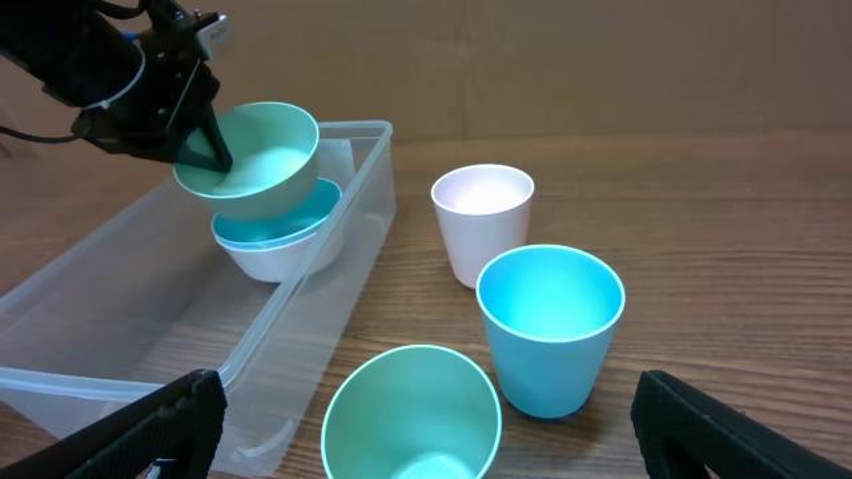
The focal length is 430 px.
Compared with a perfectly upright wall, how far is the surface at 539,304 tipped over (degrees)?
15
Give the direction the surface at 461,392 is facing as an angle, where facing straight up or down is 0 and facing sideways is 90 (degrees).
83
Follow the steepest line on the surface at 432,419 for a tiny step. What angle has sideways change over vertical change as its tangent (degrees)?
5
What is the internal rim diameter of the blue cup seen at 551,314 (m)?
0.069
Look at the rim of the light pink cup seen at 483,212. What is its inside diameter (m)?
0.066
